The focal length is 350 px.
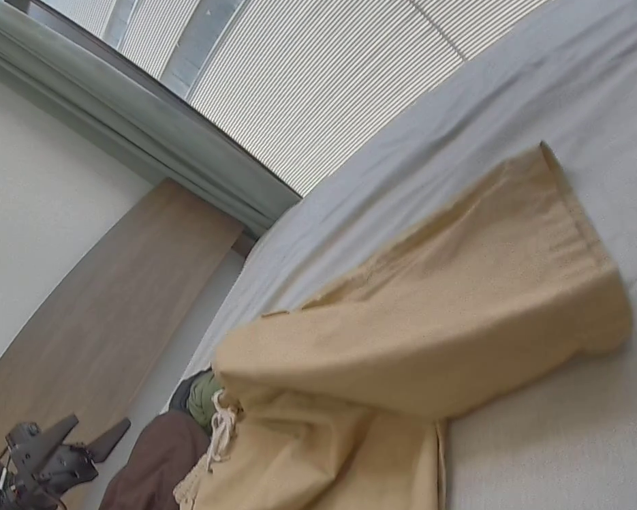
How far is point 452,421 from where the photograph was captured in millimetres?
169

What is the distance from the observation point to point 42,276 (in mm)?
998

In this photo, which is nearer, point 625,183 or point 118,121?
point 625,183

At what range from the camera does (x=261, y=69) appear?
1.241 meters

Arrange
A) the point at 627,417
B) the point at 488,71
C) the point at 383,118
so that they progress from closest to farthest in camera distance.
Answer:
the point at 627,417 → the point at 488,71 → the point at 383,118

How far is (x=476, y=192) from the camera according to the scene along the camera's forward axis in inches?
11.40

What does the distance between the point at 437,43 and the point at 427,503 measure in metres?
1.241

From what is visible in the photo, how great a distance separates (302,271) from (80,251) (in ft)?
3.106

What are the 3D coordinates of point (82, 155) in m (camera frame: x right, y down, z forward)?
(-0.970, -0.458, 1.353)

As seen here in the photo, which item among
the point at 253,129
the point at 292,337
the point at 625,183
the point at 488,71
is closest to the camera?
the point at 625,183

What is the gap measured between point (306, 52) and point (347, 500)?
4.245ft

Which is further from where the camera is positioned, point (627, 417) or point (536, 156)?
point (536, 156)

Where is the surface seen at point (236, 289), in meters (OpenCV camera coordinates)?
(-0.264, 0.104, 1.132)

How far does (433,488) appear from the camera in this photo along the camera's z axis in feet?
0.452

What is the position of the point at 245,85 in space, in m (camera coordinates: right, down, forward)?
(-0.268, -0.630, 1.293)

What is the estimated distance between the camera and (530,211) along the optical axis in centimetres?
23.4

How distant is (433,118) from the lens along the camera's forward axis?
66.0cm

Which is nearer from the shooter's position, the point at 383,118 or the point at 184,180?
the point at 383,118

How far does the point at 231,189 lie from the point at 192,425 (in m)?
1.042

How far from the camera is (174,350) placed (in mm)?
1076

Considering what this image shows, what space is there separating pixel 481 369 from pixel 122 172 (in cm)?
161.6

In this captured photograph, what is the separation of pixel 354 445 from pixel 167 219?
131.2cm

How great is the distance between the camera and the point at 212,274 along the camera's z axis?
1317mm
